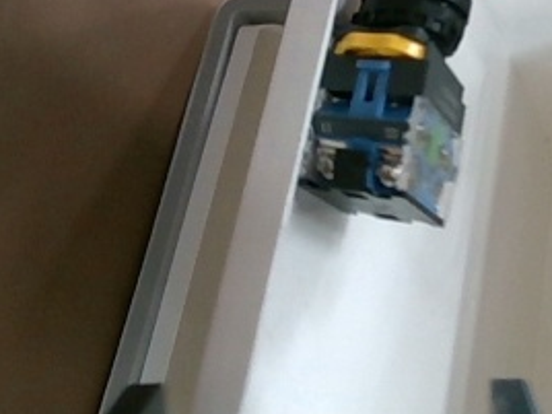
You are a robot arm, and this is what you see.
* **farther of pixel x=542, y=297 and the button at x=396, y=77:** pixel x=542, y=297
* **pixel x=48, y=215 depth (from camera) (m):** 0.333
* **measured distance pixel x=237, y=390 to the button at x=396, y=77 (m):** 0.080
* **camera depth of pixel x=93, y=237 (m):** 0.358
* **lens-to-pixel x=235, y=95 distance (m):** 0.396
* **pixel x=412, y=106 depth value (m):** 0.187
